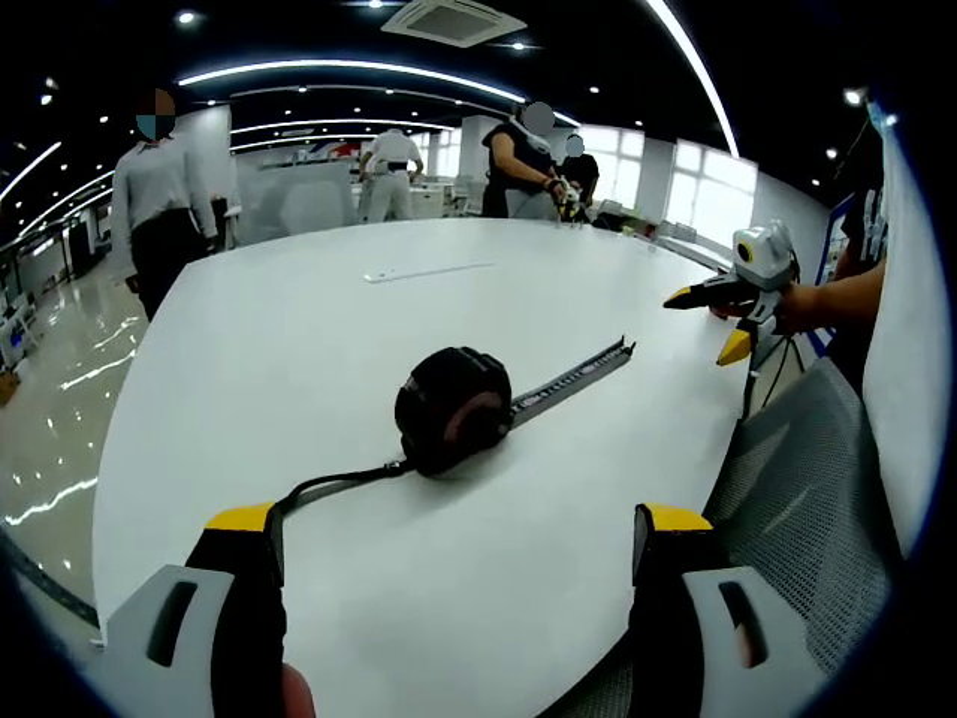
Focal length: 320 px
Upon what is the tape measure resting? The tape measure is resting on a white table.
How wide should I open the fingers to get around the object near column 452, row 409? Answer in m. About 0.085 m
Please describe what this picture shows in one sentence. The picture shows a black tape measure on a white table between two yellow-tipped gripper jaws, with several people standing in a large, brightly lit room in the background.
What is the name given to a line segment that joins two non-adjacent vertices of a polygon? Such a line segment is called a diagonal.
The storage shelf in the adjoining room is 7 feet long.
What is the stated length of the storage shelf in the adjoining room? 7 feet
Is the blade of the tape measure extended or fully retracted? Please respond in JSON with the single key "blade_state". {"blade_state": "extended"}
